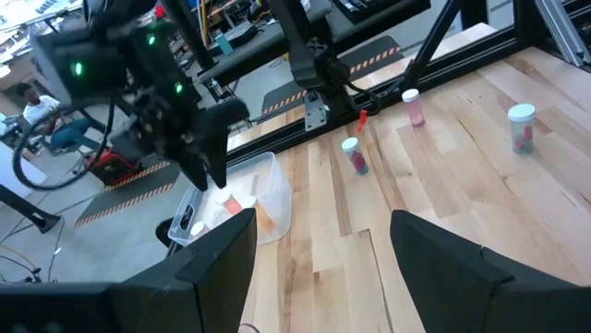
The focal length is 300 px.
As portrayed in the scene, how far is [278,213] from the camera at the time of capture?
0.498 m

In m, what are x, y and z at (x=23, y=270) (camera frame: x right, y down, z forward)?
(-2.451, 0.903, 2.646)

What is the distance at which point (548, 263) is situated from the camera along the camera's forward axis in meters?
0.285

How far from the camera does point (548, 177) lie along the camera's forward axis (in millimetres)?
345

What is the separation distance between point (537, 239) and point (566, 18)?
37.4cm

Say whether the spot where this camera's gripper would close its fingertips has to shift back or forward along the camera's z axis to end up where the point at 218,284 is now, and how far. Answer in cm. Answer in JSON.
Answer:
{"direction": "back", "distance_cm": 4.0}

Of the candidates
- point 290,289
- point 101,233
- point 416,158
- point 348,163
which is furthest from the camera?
point 101,233

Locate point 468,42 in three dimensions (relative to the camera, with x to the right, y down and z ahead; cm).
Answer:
(36.4, -27.1, 63.2)

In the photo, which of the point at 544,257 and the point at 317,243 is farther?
the point at 317,243

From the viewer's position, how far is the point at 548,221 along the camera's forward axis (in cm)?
31.0

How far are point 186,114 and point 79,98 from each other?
101 millimetres

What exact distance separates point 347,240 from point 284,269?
100 mm

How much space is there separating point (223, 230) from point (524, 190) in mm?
388

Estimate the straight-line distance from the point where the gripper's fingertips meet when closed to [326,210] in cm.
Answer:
36.9

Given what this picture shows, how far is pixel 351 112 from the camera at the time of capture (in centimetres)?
61.4

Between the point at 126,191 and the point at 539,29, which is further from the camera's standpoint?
the point at 126,191

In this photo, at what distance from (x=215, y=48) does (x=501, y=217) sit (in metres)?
0.954

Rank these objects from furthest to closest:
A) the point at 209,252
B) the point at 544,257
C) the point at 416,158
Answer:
1. the point at 416,158
2. the point at 544,257
3. the point at 209,252

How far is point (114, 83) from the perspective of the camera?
1.043ft

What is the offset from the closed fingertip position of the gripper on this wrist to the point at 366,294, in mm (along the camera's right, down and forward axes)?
(69, 126, 237)

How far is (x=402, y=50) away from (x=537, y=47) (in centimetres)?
227.4

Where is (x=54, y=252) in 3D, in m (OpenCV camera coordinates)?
(-2.368, 0.815, 2.881)

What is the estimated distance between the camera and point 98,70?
303mm

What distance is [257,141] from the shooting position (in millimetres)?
721

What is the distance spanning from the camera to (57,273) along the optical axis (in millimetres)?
2561

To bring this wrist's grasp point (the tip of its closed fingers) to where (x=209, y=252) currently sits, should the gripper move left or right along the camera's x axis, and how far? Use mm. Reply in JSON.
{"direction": "left", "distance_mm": 32}

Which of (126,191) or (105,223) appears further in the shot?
(126,191)
